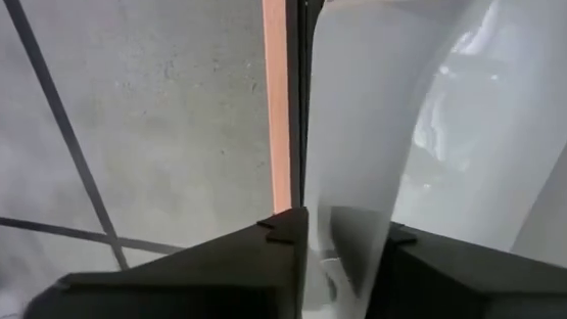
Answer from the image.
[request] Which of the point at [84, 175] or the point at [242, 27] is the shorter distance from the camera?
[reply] That would be the point at [242, 27].
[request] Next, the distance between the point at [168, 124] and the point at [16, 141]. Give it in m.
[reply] Somewhere around 0.68 m.
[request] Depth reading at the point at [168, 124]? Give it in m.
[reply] 1.10 m, roughly.
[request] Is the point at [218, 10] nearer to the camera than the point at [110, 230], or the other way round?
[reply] The point at [218, 10], I think.
